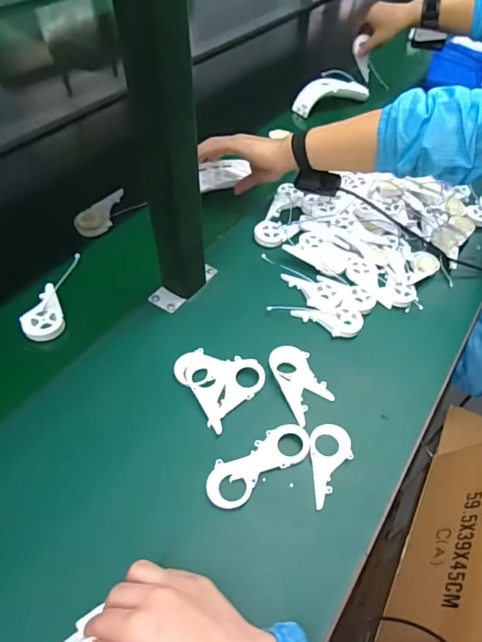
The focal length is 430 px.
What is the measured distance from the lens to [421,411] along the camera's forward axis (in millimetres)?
492

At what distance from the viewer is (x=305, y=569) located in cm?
37.6

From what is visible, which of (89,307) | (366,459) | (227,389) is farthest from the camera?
(89,307)

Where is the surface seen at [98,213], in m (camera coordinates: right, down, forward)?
(-0.205, -0.152, 0.715)

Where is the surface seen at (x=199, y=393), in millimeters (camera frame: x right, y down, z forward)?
(-44, 87, 499)

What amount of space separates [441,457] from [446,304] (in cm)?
31.7

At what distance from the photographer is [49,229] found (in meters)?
1.609

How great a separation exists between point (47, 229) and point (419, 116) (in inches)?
53.05

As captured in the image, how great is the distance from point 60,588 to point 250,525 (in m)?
0.283

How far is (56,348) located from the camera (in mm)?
591

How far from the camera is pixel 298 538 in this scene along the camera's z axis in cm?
39.8

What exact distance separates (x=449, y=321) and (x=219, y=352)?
331mm

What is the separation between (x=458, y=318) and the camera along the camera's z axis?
0.598 m

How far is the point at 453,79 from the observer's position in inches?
42.39

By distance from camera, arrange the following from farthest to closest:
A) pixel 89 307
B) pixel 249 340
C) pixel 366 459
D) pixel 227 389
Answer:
1. pixel 89 307
2. pixel 249 340
3. pixel 227 389
4. pixel 366 459

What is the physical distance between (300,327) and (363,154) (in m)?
0.263

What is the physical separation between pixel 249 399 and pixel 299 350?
0.095m

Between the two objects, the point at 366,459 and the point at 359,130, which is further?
the point at 359,130

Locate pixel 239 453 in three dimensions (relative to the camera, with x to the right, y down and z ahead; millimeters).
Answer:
(1, 144, 452)

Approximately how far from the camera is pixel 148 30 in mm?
407

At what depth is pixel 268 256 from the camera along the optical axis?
2.150ft

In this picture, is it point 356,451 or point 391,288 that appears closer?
point 356,451

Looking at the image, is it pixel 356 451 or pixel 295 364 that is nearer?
pixel 356 451
